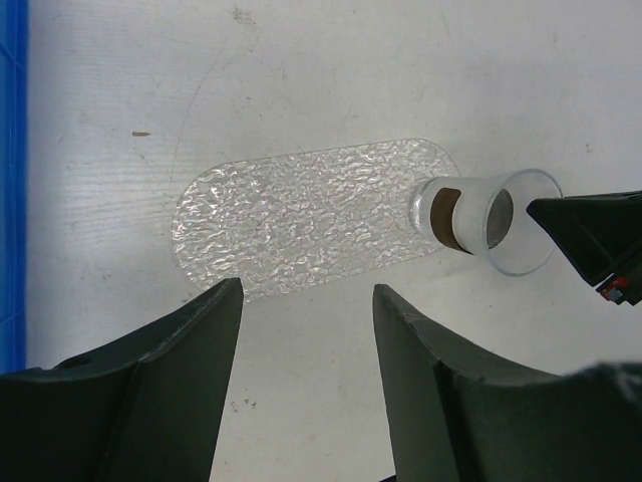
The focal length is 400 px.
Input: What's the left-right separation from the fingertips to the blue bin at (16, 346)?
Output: Left: 0.196 m.
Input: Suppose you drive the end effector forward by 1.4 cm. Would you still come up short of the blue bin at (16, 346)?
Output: Yes.
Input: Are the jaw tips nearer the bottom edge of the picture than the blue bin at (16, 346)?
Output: No.
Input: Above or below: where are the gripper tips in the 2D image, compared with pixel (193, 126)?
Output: Below.
